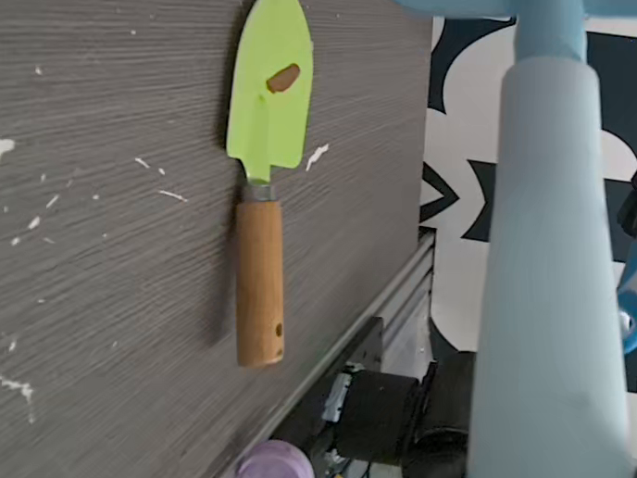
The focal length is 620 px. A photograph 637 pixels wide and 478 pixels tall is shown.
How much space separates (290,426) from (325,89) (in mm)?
224

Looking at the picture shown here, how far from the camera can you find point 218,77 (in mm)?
342

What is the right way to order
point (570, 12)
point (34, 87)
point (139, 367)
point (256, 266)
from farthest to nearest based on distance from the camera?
1. point (256, 266)
2. point (139, 367)
3. point (34, 87)
4. point (570, 12)

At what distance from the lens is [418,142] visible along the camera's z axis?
0.729 metres

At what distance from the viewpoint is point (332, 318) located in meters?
0.552

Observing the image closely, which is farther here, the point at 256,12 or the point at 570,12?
the point at 256,12

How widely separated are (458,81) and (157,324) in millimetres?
505

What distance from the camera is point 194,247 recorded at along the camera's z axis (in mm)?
349

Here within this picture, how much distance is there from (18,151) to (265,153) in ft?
0.495

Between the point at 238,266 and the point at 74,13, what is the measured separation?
0.146 m

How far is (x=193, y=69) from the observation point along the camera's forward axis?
32.2 cm

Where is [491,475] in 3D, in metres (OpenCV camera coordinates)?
(0.021, 0.027, 0.077)

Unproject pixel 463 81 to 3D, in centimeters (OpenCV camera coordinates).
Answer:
(17.0, -17.8, 72.9)

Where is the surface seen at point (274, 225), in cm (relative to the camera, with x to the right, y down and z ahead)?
(-2.0, -0.8, 37.0)

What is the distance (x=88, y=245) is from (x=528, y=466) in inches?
9.41

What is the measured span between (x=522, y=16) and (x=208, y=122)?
24.7cm

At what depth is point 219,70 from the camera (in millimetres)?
341

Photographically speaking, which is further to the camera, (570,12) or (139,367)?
(139,367)

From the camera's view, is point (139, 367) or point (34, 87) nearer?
point (34, 87)

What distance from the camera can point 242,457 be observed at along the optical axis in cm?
43.7

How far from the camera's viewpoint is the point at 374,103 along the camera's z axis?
56.8cm

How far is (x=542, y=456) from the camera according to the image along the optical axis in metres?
0.074

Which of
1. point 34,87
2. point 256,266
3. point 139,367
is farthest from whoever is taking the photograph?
point 256,266
